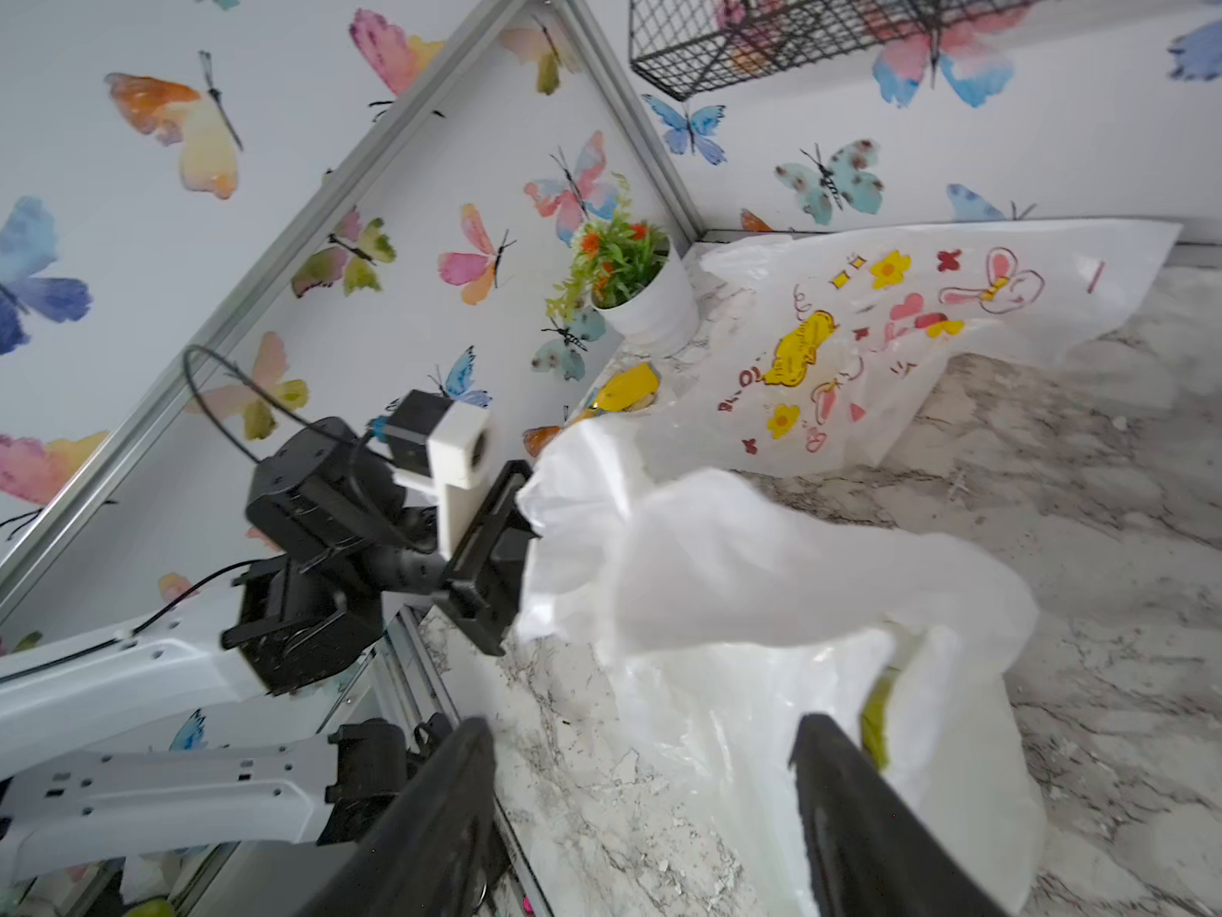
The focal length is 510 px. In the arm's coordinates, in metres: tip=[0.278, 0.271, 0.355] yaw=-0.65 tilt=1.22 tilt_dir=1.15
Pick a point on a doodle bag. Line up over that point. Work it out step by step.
Doodle bag: pixel (812, 390)
Spot straight below the gripper: (927, 861)
Gap right in the picture ≈ 0.020 m, ignoring height (the point only appears left of the landing spot because of the viewpoint)
Gap up in the picture ≈ 0.321 m
Picture right, in the arm's axes = (cos(yaw), sin(yaw)) = (cos(-0.65), sin(-0.65)) = (0.796, -0.605)
Picture up, in the arm's axes = (-sin(yaw), cos(yaw)) = (0.605, 0.796)
Move = gap right × picture right + gap up × picture up = 0.020 × (0.796, -0.605) + 0.321 × (0.605, 0.796) = (0.210, 0.243) m
Goal = tip + move = (0.278, 0.271) + (0.210, 0.243) = (0.488, 0.514) m
Length of the move = √(0.210² + 0.243²) = 0.321 m
Lined up to begin with (within 0.02 m)? 0.321 ≥ 0.02, so no
